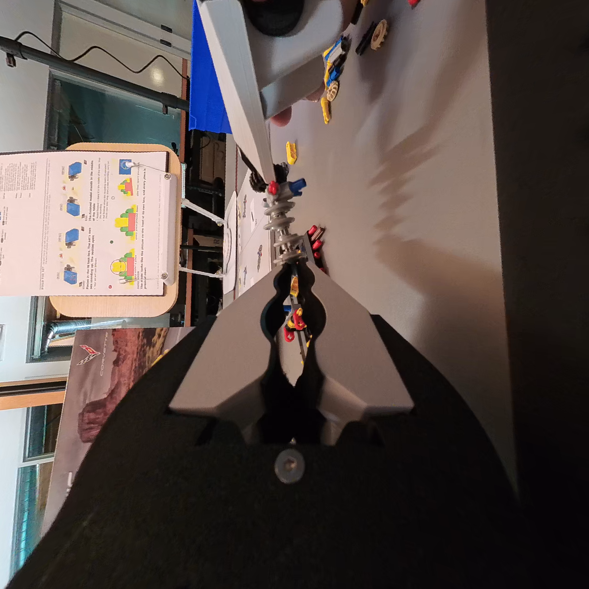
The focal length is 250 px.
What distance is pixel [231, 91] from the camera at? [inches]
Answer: roughly 4 in
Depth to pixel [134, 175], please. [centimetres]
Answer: roughly 48 cm
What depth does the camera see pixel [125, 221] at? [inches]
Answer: roughly 19 in
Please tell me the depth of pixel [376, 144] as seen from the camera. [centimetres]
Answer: roughly 15 cm
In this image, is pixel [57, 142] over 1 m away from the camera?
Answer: yes
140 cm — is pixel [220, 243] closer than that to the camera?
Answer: no
